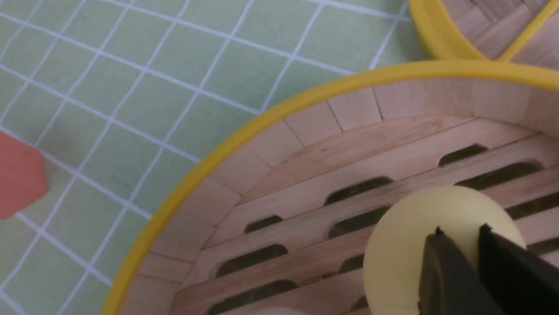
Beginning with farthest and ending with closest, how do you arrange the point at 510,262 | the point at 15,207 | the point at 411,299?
the point at 15,207 → the point at 411,299 → the point at 510,262

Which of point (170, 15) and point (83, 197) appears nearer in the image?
point (83, 197)

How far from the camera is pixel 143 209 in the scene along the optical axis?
0.853ft

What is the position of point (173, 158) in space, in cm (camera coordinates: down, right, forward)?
(0.1, -6.5, 26.7)

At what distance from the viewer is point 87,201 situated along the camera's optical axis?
0.916 feet

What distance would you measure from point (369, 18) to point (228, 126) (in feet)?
0.340

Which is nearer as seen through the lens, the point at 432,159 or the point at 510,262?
the point at 510,262

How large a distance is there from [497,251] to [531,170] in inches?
3.07

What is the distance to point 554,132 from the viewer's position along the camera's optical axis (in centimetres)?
15.6

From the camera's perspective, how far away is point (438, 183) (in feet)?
0.548

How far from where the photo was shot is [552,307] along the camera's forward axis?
80 mm

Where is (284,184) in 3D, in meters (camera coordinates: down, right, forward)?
(0.012, 0.002, 0.190)

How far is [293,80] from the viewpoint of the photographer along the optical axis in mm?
256

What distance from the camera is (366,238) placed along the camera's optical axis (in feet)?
0.553

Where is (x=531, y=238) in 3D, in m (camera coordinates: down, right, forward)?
(0.028, 0.087, 0.148)

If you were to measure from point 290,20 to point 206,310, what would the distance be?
180 millimetres

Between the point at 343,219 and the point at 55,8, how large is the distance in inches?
13.16

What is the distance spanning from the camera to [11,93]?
357 mm

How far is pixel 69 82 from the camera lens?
33.4cm

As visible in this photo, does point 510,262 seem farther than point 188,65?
No

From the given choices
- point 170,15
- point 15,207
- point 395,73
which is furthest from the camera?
point 170,15

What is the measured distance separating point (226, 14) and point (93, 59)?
0.369ft

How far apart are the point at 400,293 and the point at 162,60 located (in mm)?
243
